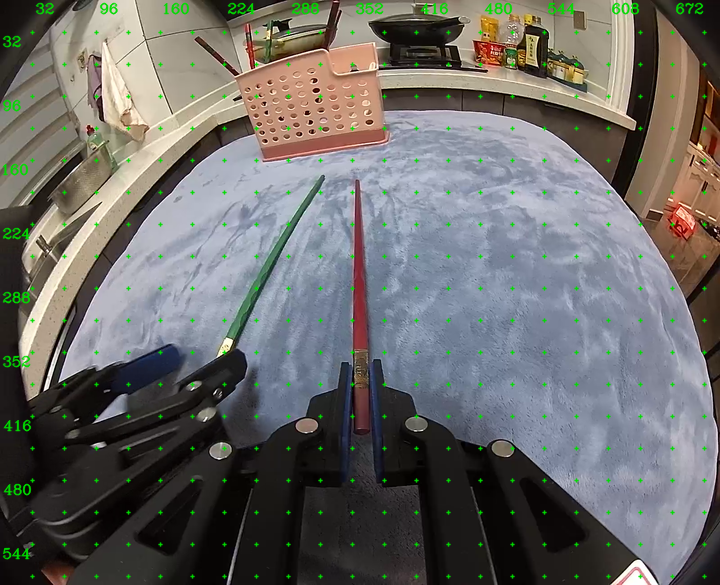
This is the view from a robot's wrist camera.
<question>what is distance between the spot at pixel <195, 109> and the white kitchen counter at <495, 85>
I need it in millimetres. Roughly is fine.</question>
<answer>919</answer>
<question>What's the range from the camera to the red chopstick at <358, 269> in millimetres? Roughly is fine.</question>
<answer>191</answer>
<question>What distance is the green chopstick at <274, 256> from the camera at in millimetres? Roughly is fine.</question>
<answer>219</answer>
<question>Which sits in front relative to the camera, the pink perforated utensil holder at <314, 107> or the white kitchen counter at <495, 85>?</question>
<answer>pink perforated utensil holder</answer>
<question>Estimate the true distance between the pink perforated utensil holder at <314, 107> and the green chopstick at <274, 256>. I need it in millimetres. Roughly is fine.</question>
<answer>225</answer>
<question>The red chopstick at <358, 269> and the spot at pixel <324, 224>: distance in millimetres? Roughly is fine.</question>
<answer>71</answer>
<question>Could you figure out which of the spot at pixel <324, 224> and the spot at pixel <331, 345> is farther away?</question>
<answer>spot at pixel <324, 224></answer>
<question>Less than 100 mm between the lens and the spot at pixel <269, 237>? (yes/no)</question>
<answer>no</answer>
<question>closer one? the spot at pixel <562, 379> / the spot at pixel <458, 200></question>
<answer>spot at pixel <562, 379></answer>
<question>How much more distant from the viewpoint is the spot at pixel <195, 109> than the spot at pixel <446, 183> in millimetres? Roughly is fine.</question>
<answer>395</answer>
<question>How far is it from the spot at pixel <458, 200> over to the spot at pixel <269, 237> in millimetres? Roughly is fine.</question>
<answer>174</answer>
